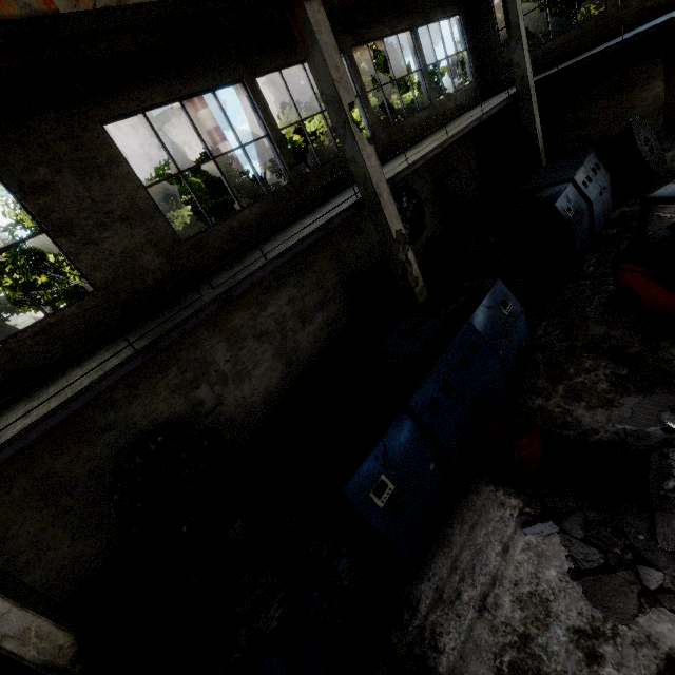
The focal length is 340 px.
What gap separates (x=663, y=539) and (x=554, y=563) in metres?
1.18

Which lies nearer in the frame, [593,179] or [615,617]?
[615,617]

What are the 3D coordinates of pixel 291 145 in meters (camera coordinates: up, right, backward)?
(10.19, -2.43, -17.88)

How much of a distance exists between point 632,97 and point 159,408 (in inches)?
791

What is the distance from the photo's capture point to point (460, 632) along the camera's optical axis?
4012mm

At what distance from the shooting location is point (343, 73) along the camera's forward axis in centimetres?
673

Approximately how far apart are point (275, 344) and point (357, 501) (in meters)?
5.93

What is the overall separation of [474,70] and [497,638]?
65.8ft

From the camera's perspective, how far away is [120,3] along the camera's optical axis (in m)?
4.30

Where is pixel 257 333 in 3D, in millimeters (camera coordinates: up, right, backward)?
(100, -2158, -9148)

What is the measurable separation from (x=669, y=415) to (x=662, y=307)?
233cm

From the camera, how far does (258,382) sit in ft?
30.4

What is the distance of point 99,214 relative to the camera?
672 cm

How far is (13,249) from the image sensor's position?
12.3 metres

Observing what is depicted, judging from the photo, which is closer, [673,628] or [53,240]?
[673,628]

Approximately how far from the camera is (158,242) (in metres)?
7.44

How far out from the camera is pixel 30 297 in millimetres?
6172

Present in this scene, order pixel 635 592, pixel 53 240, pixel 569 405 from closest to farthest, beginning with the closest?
1. pixel 635 592
2. pixel 569 405
3. pixel 53 240

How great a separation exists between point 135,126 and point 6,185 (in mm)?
75943

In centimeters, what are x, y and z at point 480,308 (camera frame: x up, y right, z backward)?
(54, 265, -626)

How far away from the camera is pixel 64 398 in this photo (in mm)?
4648

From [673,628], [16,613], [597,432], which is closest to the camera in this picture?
[673,628]

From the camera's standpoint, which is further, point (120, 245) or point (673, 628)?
point (120, 245)
